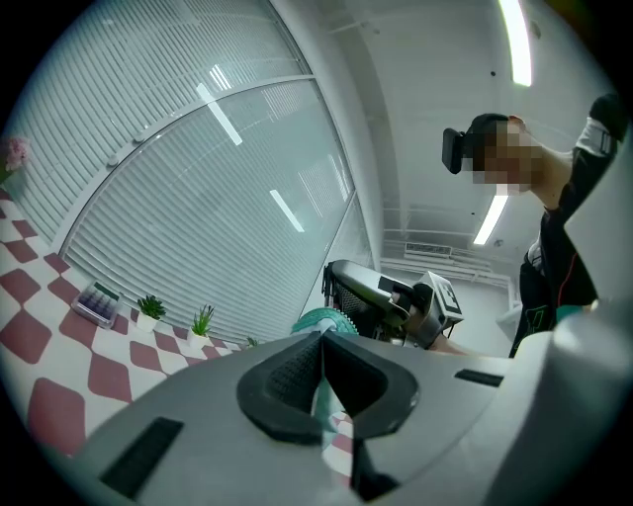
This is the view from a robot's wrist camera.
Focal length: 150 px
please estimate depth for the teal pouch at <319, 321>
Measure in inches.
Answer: 4.6 in
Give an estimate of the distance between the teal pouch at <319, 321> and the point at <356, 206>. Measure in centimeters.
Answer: 157.6 cm
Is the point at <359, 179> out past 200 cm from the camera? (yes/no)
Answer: no
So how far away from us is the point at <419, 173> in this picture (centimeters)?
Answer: 176.5 cm
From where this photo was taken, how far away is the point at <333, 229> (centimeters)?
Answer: 117.6 cm
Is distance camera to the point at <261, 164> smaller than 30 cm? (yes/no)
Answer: no
